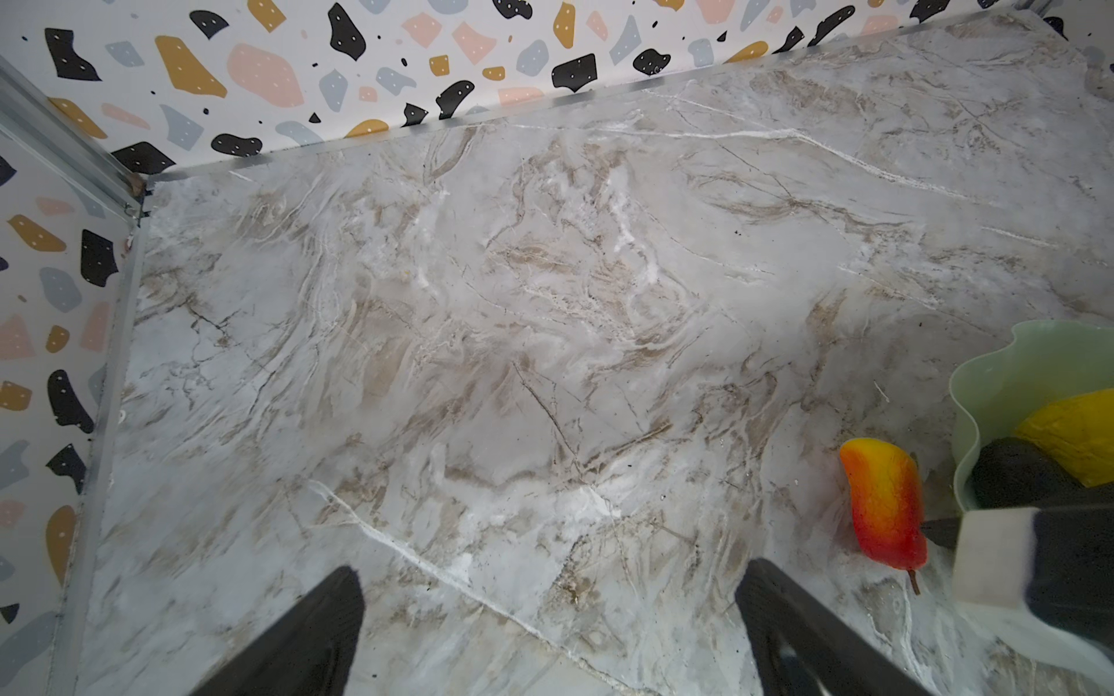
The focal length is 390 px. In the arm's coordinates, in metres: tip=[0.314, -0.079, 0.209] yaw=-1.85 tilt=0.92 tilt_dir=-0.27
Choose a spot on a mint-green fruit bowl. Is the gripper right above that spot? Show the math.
Mint-green fruit bowl: at (995, 390)
Spot straight below the gripper: (550, 573)
Error right in the image ≈ 0.319 m
Error up in the image ≈ 0.107 m
Image right, in the arm's axes = (cos(yaw), sin(yaw)) = (cos(-1.85), sin(-1.85)) = (-0.276, -0.961)
Image up, in the arm's axes = (-sin(yaw), cos(yaw)) = (0.961, -0.276)
Move = error right · image right + error up · image up = 0.319 · (-0.276, -0.961) + 0.107 · (0.961, -0.276) = (0.015, -0.336) m
New position = tip + move = (0.314, -0.079) + (0.015, -0.336) = (0.329, -0.415) m
Distance to move = √(0.015² + (-0.336)²) = 0.336 m
Lined up (within 0.02 m)? 0.336 ≥ 0.02, so no
